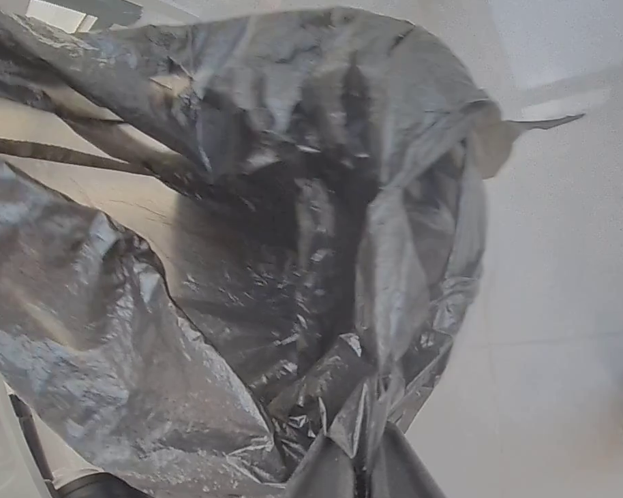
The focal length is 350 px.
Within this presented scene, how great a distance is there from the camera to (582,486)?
0.924 feet

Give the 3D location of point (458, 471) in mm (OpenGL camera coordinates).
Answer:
(179, -285, -378)

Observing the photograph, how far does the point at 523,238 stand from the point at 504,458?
0.26m

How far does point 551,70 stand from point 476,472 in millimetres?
471

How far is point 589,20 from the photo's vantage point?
9.66 inches

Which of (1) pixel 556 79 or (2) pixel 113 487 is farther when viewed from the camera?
(2) pixel 113 487

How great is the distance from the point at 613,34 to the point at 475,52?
0.15 metres

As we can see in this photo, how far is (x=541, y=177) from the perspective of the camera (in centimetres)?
30.4

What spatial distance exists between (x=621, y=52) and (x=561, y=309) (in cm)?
26.8

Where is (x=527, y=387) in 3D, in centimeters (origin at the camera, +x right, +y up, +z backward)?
(23.1, -15.4, -32.5)

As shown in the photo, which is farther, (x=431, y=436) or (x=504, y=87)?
(x=431, y=436)

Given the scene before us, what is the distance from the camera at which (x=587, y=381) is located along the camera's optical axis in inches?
11.22

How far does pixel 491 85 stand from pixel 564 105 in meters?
0.08

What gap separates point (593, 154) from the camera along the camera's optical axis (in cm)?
26.9

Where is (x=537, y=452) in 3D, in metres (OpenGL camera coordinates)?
(0.250, -0.235, -0.317)

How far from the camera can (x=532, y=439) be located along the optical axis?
0.32m

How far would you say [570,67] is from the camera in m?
0.27

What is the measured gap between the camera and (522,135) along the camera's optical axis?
1.019ft

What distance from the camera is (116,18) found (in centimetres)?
73.5

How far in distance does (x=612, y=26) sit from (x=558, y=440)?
443mm
